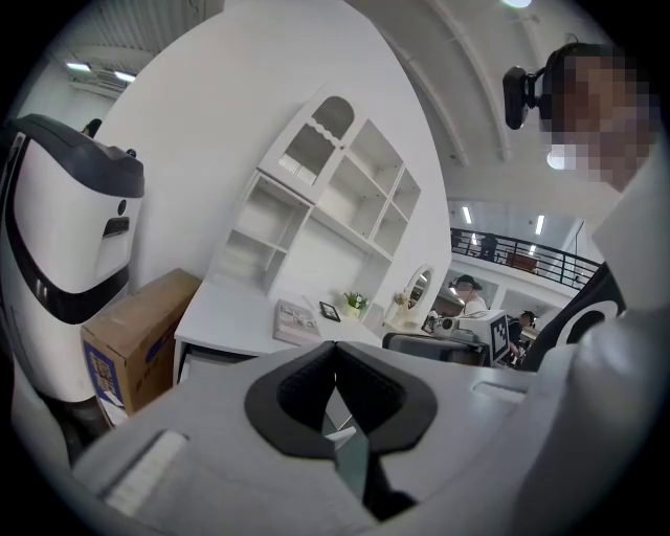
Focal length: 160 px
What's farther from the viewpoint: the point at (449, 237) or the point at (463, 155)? Farther: the point at (463, 155)
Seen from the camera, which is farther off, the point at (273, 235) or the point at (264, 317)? The point at (273, 235), I'd say.
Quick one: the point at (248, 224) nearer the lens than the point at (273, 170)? No
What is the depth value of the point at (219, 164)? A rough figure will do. Roughly 63 centimetres.
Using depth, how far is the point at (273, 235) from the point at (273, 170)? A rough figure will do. I'd say 40 centimetres.
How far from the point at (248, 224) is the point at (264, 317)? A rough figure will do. I get 55 centimetres.
